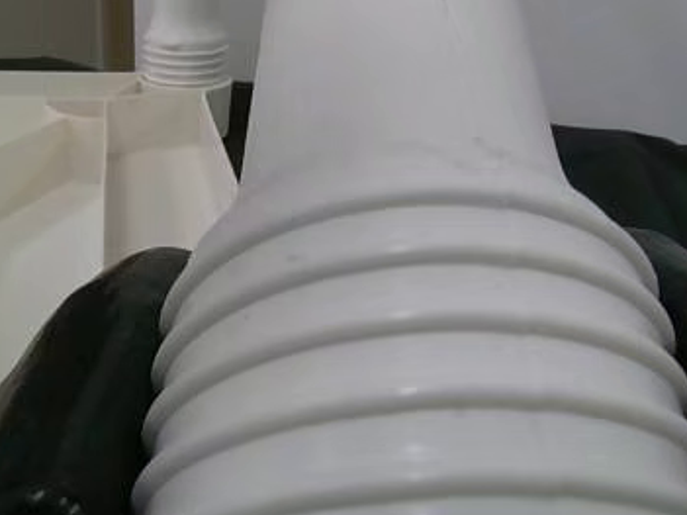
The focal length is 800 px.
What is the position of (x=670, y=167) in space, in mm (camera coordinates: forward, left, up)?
(427, -176, 49)

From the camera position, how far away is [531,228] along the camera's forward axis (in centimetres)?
6.2

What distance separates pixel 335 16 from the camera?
0.269 feet

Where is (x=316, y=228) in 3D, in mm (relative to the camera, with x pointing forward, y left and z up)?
(63, 2, 2)

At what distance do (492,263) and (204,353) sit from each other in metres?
0.023

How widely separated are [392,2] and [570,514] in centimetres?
5.2

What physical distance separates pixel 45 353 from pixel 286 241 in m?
0.023

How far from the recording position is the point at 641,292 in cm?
6.4

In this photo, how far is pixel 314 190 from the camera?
6.4 cm

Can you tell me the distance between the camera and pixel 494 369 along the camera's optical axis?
0.056 metres

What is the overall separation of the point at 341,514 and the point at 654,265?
41 mm

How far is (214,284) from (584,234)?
0.101ft

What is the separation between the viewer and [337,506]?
54mm

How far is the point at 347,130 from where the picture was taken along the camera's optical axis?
0.071 meters

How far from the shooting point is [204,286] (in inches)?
2.66

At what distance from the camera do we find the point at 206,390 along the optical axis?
0.061 metres

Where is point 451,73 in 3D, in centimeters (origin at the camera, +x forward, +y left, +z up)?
(7.5, -1.0, 1.8)

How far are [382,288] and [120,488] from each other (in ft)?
0.083
